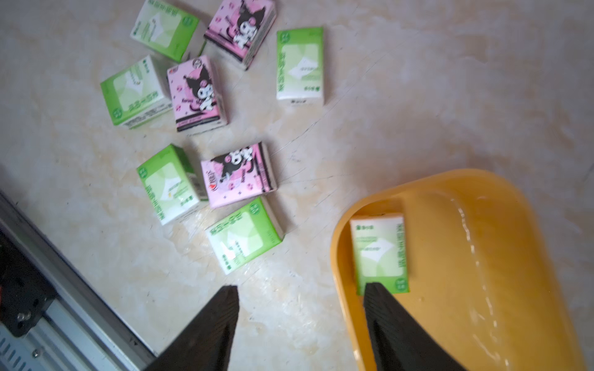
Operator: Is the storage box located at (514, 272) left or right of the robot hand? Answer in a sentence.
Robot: The storage box located at (514, 272) is positioned to the gripper's right.
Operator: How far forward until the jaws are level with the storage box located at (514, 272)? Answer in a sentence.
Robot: The approach-axis offset between the TCP and the storage box located at (514, 272) is 7.2 cm.
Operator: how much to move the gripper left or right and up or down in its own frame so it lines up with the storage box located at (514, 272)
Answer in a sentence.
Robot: The in-plane displacement from the gripper axis to the storage box located at (514, 272) amounts to 19.3 cm to the right and 6.2 cm down.
